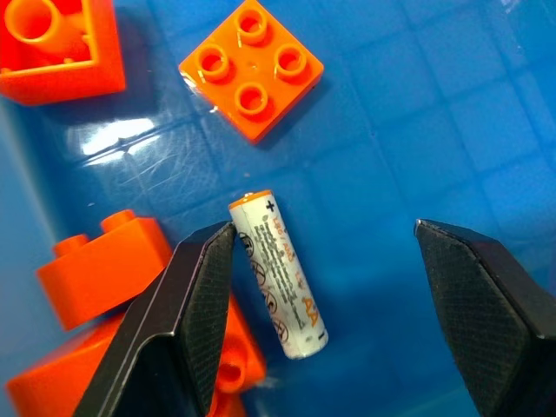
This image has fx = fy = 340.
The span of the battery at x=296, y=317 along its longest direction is 0.054 metres.
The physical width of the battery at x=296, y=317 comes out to 0.015 metres.
